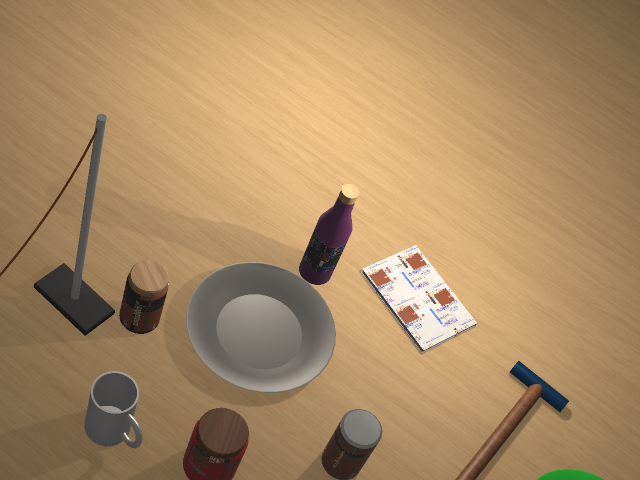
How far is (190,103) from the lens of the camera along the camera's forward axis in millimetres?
2165

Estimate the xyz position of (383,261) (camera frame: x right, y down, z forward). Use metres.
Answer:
(0.115, 0.039, 2.042)

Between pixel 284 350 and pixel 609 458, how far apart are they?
1.927 ft

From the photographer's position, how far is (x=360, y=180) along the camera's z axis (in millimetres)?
2159

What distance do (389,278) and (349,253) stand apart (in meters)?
0.088

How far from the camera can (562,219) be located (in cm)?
223.4

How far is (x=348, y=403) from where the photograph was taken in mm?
1860

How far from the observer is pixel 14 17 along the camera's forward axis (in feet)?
7.154

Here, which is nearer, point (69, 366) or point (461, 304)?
point (69, 366)

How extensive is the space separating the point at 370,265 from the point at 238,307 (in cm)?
26.6

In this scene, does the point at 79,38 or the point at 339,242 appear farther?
the point at 79,38

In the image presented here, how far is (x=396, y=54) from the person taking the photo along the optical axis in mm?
2397

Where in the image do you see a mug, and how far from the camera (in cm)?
(115, 399), 172.7 cm

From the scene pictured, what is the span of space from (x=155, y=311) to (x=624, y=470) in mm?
839

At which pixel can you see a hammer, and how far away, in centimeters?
[513, 418], 189.5 centimeters

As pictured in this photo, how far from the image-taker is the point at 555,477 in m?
1.852

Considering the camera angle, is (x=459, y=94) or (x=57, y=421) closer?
(x=57, y=421)

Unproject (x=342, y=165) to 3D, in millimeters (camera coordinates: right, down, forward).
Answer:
(43, -143, 2170)

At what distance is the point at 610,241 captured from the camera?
2.232 metres
